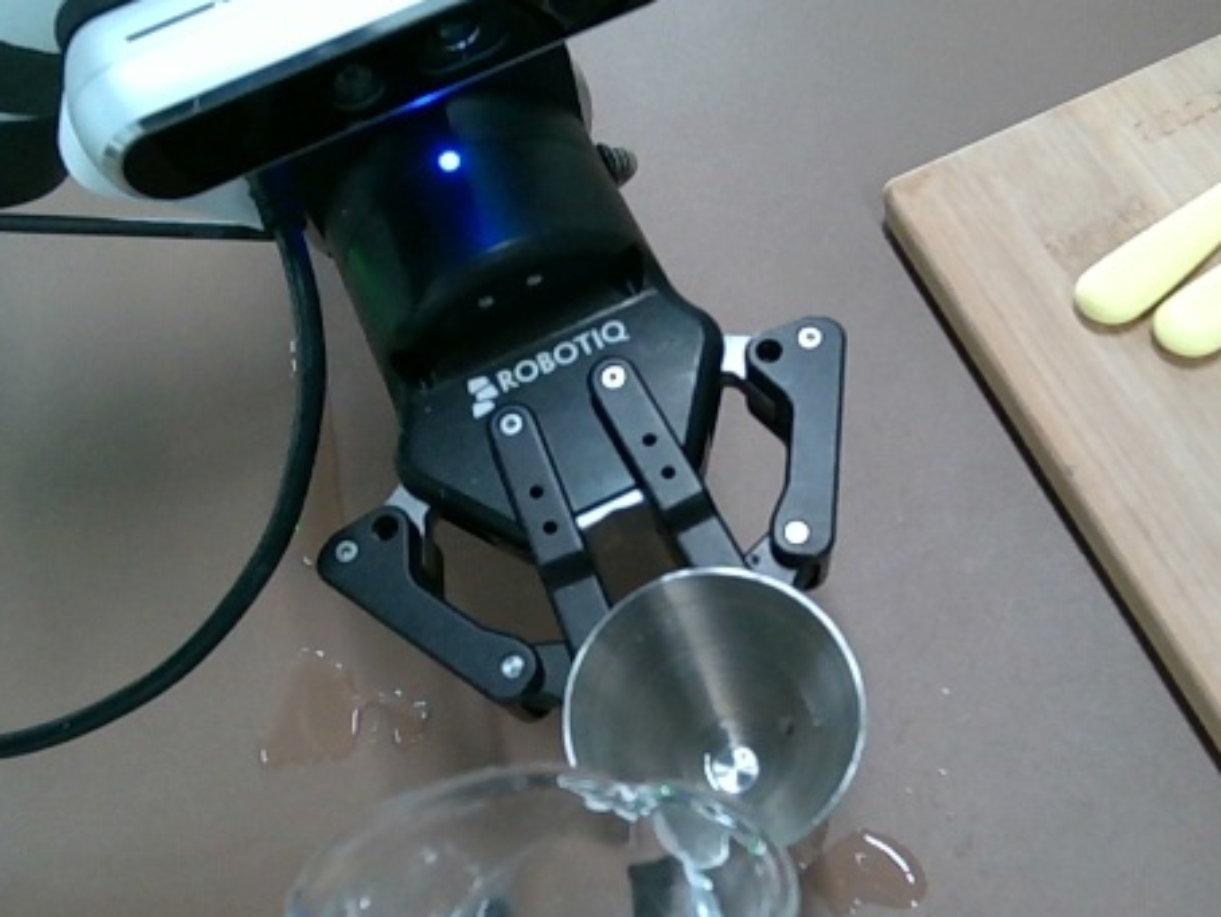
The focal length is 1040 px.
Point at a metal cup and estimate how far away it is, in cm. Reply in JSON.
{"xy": [714, 681], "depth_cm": 18.1}
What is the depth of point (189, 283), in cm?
44.4
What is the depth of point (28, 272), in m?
0.469
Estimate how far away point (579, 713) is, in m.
0.166
